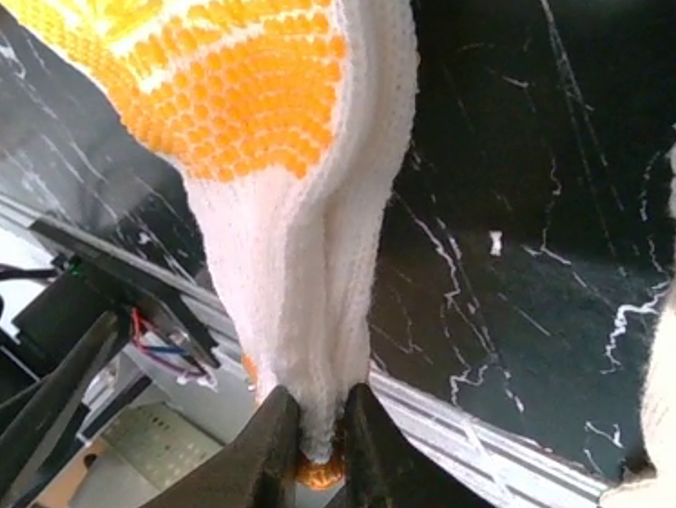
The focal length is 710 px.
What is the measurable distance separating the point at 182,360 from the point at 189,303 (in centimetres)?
12.3

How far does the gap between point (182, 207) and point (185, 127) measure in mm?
123

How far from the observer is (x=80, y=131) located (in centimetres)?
28.9

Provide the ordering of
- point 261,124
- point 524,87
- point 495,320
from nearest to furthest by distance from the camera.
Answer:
point 524,87
point 261,124
point 495,320

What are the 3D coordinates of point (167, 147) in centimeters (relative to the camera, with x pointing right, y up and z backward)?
(-3.9, 2.4, -16.5)

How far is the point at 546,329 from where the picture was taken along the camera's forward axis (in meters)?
0.16

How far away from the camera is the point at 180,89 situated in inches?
5.75

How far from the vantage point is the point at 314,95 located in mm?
117

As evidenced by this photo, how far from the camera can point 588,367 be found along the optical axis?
0.16 m

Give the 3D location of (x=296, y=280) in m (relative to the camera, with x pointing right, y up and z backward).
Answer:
(-0.007, -0.005, -0.125)

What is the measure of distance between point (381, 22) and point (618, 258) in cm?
5.8

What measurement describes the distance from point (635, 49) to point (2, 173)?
18.45 inches

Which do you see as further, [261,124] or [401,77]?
[261,124]

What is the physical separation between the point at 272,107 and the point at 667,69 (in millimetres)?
66

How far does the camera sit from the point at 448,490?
0.09m

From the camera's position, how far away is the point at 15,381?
0.40 metres

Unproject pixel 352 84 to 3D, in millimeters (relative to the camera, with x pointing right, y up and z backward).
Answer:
(2, 25, -109)

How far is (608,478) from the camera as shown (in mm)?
194

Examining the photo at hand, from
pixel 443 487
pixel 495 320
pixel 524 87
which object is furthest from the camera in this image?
pixel 495 320

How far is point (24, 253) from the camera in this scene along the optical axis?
0.72 metres

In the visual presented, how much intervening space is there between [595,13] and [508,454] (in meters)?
0.17

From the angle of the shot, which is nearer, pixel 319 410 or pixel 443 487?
pixel 443 487

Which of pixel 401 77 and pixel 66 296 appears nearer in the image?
pixel 401 77
